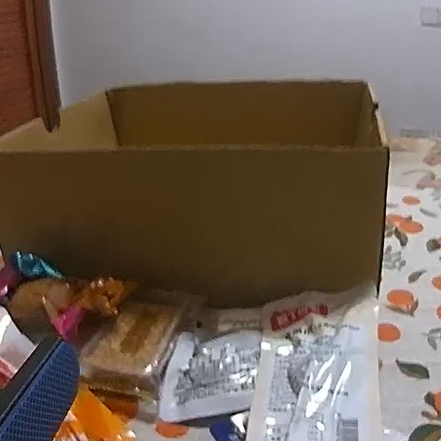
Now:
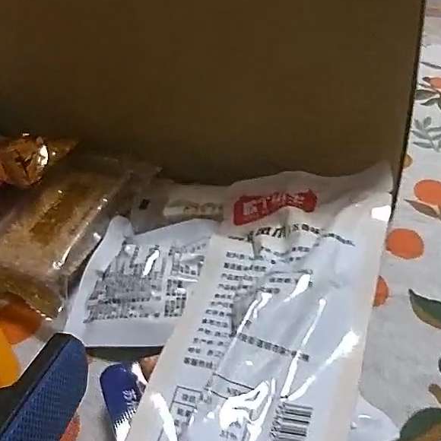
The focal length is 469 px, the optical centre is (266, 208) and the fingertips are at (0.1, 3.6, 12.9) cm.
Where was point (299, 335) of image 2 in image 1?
[340, 382]
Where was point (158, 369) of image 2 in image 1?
[252, 417]
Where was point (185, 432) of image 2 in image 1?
out of view
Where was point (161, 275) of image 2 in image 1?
[234, 365]
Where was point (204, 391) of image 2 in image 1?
[290, 420]
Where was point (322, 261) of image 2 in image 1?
[344, 340]
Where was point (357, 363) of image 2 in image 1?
[377, 399]
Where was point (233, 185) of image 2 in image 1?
[265, 306]
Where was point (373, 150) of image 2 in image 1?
[360, 273]
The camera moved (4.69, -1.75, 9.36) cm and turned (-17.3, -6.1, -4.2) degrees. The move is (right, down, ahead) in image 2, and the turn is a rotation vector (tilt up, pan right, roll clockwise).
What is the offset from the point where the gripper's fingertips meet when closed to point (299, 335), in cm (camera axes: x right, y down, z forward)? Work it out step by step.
Same point in image 1: (340, 382)
Lens distortion: too large to triangulate
Depth by eye ≈ 13.9 cm
Right of the camera = (x - centre x) * depth / focal length = (299 - 266) * 13.9 / 469 = 1.0 cm
Down from the camera = (y - centre y) * depth / focal length = (335 - 208) * 13.9 / 469 = 3.8 cm
Offset = (right, down, depth) - fingertips = (1.0, 3.8, 13.9) - (0.1, 3.6, 12.9) = (0.9, 0.2, 1.0) cm
Between the fingers? maybe
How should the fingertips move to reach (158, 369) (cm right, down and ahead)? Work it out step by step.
Same point in image 1: (252, 417)
Lens distortion: noticeable, but triangulation still works here
Corrected for the turn = (252, 417) rotated by (17.3, 6.1, 4.2) degrees = (292, 264)
Disparity in x = 292 - 158 = 134 px
Pixels from centre = 292 - 266 = 26 px
Depth = (focal length * move right - pixels from centre * move ahead) / disparity = (469 * 4.69 - 26 * 9.36) / 134 = (2199.61 - 243.36) / 134 = 1956.25 / 134 = 14.6 cm
Right of the camera ≈ -3.6 cm
Down from the camera ≈ 5.3 cm
Offset = (right, down, depth) - fingertips = (-3.6, 5.3, 14.6) - (0.1, 3.6, 12.9) = (-3.7, 1.7, 1.7) cm
Between the fingers? no
